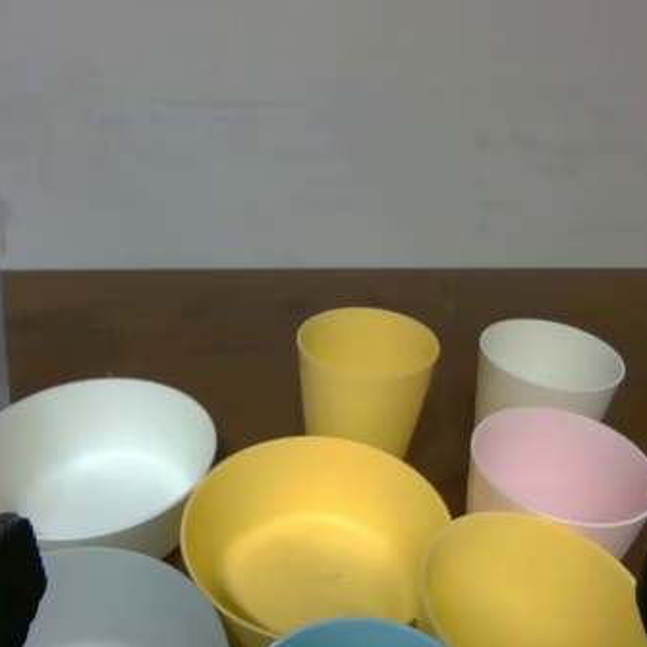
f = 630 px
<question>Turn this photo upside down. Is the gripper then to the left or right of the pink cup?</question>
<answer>Right</answer>
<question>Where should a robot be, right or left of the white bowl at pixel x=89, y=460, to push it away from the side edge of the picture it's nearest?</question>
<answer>Left</answer>
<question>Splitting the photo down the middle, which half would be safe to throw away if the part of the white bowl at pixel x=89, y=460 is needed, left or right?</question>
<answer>Right</answer>
